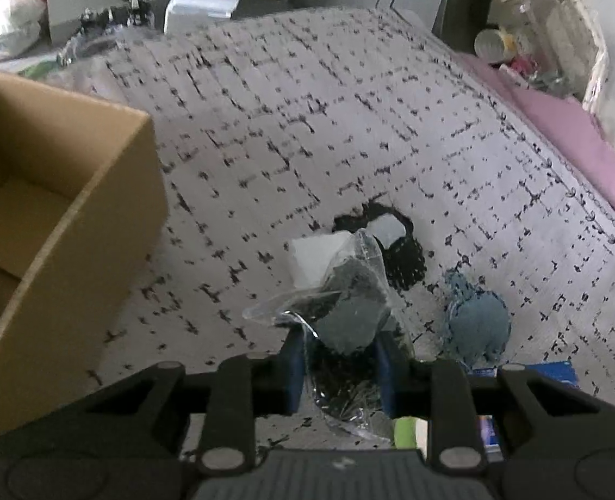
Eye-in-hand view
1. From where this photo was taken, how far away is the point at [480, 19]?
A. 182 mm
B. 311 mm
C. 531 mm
C.
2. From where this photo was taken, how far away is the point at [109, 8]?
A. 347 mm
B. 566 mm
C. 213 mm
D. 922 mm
D.
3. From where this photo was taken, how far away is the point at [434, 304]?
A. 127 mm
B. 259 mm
B.
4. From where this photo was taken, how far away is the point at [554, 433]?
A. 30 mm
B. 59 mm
B.
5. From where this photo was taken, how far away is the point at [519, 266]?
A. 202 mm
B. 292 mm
B.
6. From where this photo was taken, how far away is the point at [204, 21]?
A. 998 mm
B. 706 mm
A.
